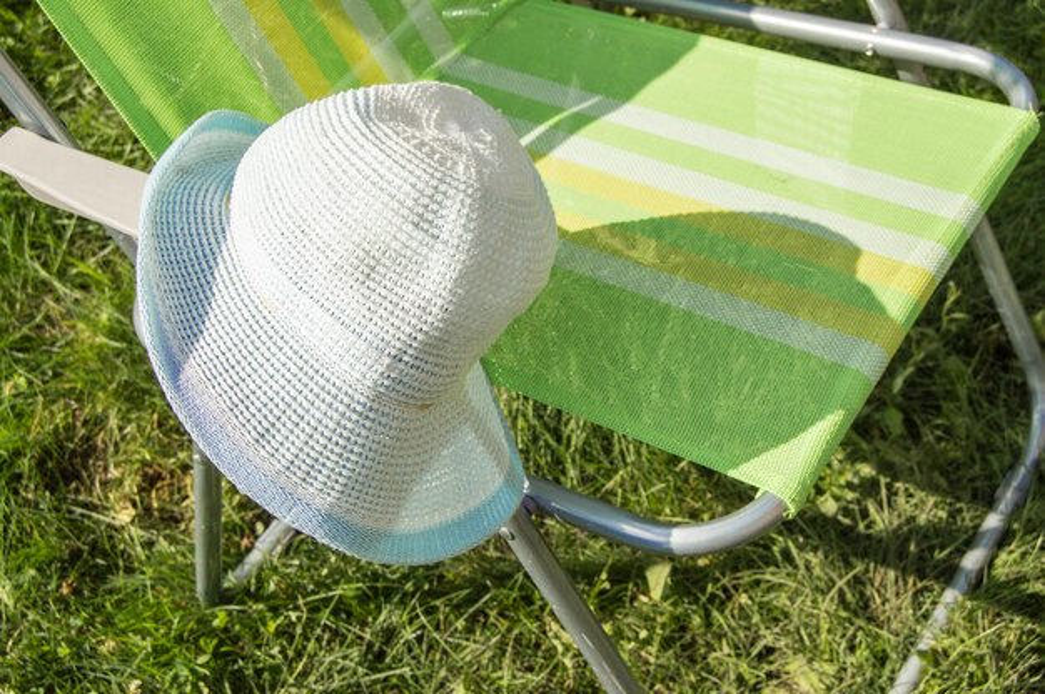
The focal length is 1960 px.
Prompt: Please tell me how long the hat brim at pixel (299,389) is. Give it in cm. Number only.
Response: 30.3

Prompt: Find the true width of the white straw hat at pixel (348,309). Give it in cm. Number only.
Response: 29.4

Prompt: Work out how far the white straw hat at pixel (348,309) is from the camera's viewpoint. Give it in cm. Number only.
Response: 121.9

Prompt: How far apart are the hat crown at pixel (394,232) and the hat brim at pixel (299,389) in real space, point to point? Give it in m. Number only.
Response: 0.116

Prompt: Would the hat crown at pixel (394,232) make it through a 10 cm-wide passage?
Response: Nope.

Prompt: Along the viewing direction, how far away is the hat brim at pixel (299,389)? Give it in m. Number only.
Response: 1.237

